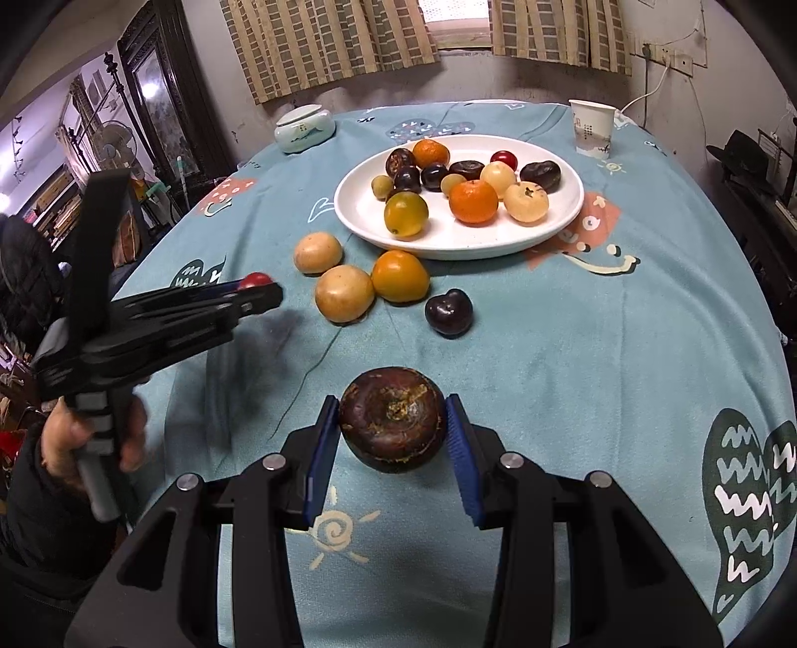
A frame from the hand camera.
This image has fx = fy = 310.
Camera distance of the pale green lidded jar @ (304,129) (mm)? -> 521 mm
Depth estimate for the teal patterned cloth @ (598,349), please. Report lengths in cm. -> 16.8 cm
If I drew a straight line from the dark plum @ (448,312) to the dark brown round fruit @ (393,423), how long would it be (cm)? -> 10.6 cm
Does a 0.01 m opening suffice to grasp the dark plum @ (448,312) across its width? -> no
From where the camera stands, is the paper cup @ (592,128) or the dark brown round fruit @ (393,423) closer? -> the dark brown round fruit
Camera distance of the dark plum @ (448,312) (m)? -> 0.195 m
